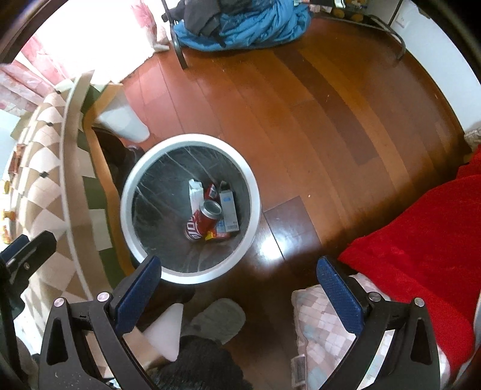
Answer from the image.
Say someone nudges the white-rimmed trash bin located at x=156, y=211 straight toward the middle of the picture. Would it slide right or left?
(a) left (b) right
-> (b)
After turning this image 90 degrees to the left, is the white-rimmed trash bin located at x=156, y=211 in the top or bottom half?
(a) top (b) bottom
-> (b)
